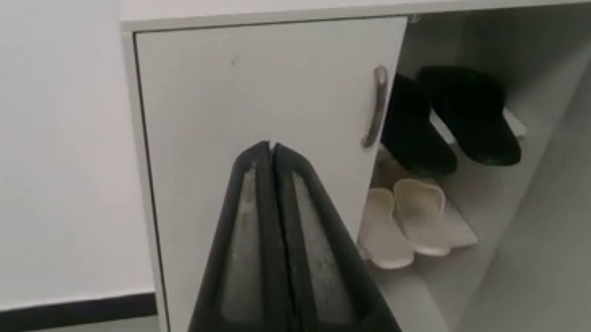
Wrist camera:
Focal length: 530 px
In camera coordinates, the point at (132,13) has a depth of 20.2 inches.
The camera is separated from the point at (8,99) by 31.7 inches.
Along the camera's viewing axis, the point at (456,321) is 40.6 inches out.
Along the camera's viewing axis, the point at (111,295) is 45.9 inches out.
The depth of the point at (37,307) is 41.5 inches.
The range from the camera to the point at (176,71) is 22.0 inches.
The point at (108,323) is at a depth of 44.3 inches.
